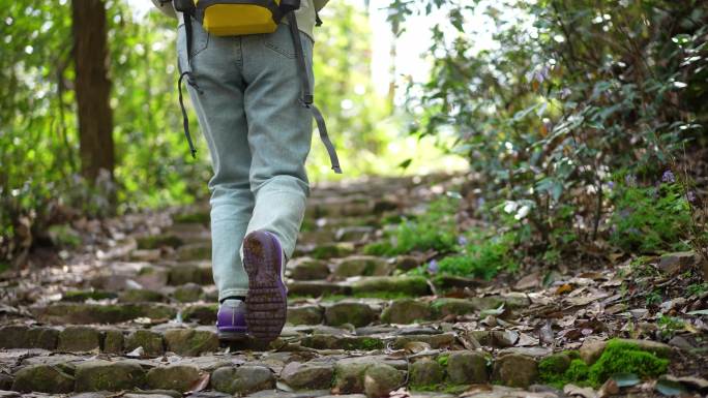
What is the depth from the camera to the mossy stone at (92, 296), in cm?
410.9
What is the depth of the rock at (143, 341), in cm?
302.5
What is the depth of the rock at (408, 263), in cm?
436.7
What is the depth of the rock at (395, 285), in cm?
382.8
